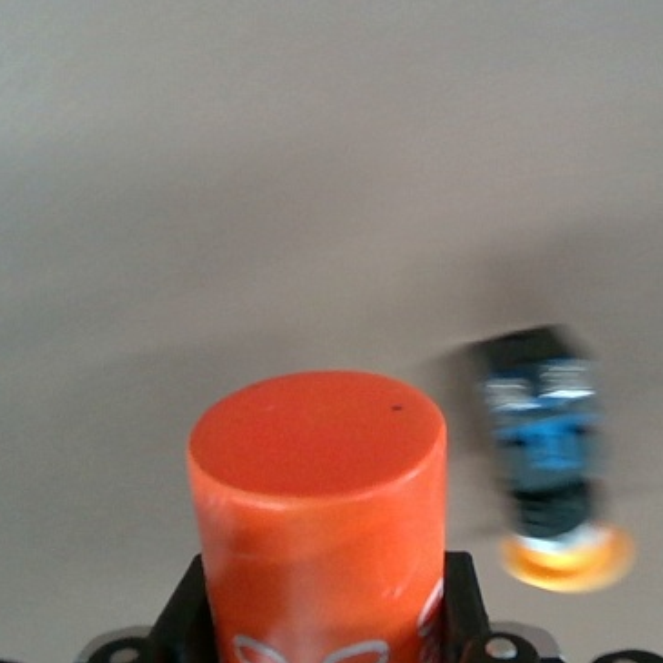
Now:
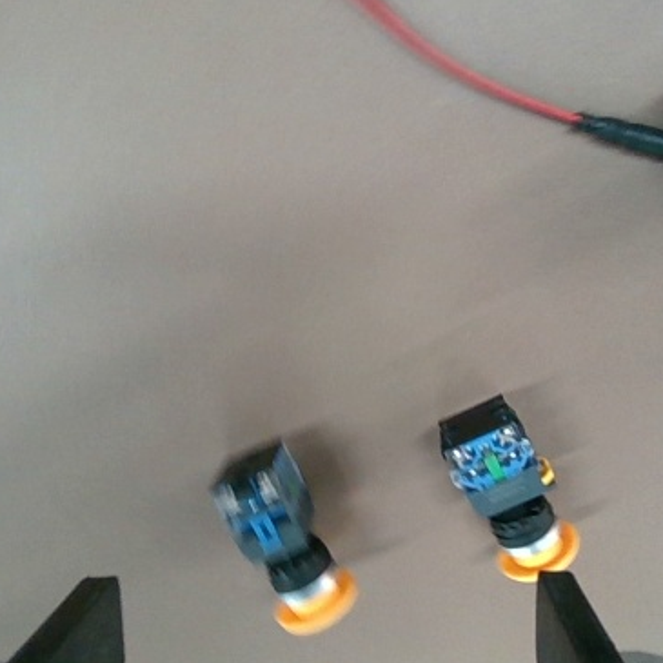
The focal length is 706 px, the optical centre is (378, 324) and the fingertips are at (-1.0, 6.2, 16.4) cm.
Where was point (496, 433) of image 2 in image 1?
out of view
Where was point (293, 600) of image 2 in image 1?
[546, 546]
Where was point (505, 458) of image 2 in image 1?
out of view
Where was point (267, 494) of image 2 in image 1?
[561, 395]
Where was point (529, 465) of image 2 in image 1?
out of view
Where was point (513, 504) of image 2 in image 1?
out of view
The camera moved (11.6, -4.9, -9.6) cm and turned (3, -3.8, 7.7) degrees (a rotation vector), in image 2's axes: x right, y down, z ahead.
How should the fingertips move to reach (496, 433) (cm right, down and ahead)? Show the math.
In image 1: out of view, so can't triangulate
Depth by eye: about 29.6 cm
Right of the camera = (x - centre x) * depth / focal length = (496 - 378) * 29.6 / 706 = 4.9 cm
Down from the camera = (y - centre y) * depth / focal length = (433 - 324) * 29.6 / 706 = 4.6 cm
From the fingertips = (right, down, depth) - fingertips = (4.9, 4.6, 29.6) - (-1.0, 6.2, 16.4) = (5.9, -1.6, 13.2) cm
Between the fingers? no
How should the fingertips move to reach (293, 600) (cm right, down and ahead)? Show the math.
In image 1: (546, 546)
Lens distortion: small
Without the rotation = (546, 546) rotated by (-3, 3.8, -7.7) degrees = (632, 563)
Disparity in x = 632 - 293 = 339 px
Pixels from centre = 632 - 378 = 254 px
Depth = (focal length * move right - pixels from centre * move ahead) / disparity = (706 * 11.6 - 254 * (-9.6)) / 339 = (8189.6 - (-2438.4)) / 339 = 10628 / 339 = 31.4 cm
Right of the camera = (x - centre x) * depth / focal length = (293 - 378) * 31.4 / 706 = -3.8 cm
Down from the camera = (y - centre y) * depth / focal length = (600 - 324) * 31.4 / 706 = 12.3 cm
From the fingertips = (right, down, depth) - fingertips = (-3.8, 12.3, 31.4) - (-1.0, 6.2, 16.4) = (-2.8, 6.1, 15.0) cm
Between the fingers? no
